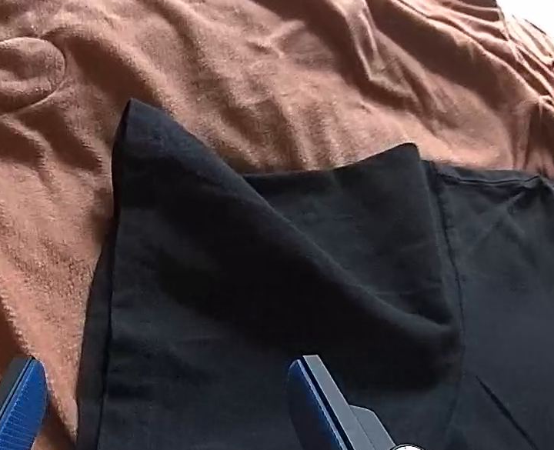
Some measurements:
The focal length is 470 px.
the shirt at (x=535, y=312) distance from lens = 26cm
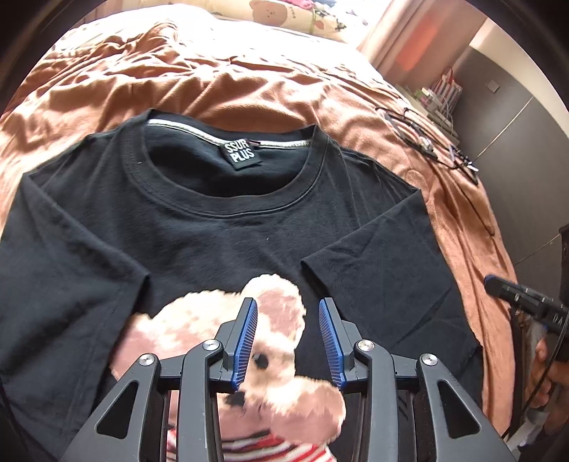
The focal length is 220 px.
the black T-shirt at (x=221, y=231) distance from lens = 15cm
